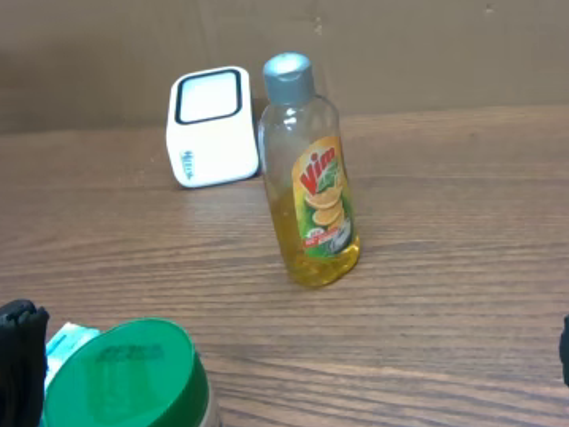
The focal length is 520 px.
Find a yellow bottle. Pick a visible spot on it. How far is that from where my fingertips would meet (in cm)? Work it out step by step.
Where the fingertips would meet: pixel (315, 330), depth: about 9.5 cm
Yellow bottle: pixel (298, 127), depth: about 33.0 cm
Ahead = object depth - fingertip depth = 33.0 - 9.5 = 23.5 cm
Right of the fingertips: about -1.1 cm
Down from the fingertips: about -4.3 cm
Distance = sqrt(ahead^2 + right^2 + down^2) = sqrt(23.5^2 + (-1.1)^2 + (-4.3)^2) = 23.9 cm
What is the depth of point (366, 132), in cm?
59.0
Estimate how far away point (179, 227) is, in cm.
47.2
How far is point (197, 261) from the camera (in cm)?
42.3
